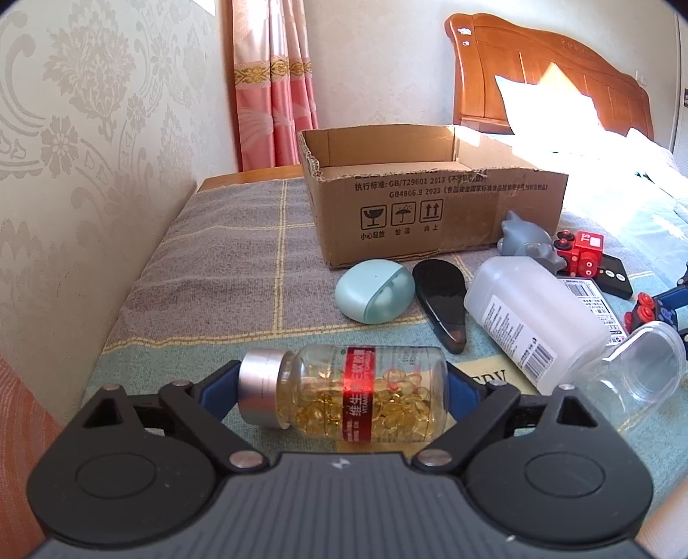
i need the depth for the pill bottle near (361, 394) 11.8cm or so.
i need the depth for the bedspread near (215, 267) 26.5cm or so.
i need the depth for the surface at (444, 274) 23.6cm or so.
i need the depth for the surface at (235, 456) 6.0cm or so.
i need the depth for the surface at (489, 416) 7.4cm or so.
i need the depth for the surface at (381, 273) 22.2cm or so.
